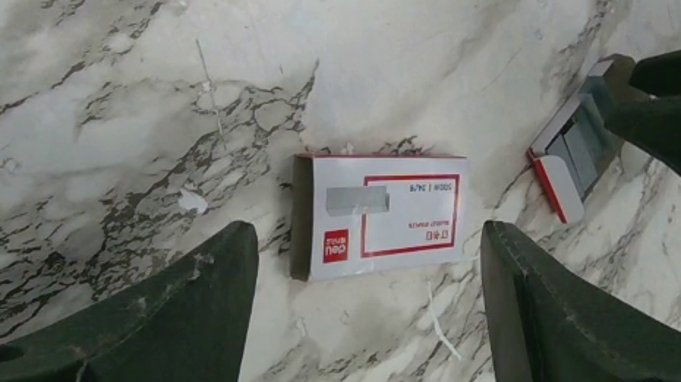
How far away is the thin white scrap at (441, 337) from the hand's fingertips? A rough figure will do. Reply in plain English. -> Distance from the claw tips to the thin white scrap at (441, 337) is estimated at 116 mm.
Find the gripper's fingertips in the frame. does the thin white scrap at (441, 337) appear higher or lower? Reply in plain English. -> In the frame, the thin white scrap at (441, 337) appears lower than the gripper's fingertips.
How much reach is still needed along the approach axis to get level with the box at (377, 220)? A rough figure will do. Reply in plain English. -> Along where the gripper points, the separation between its tips and the box at (377, 220) is 37 mm.
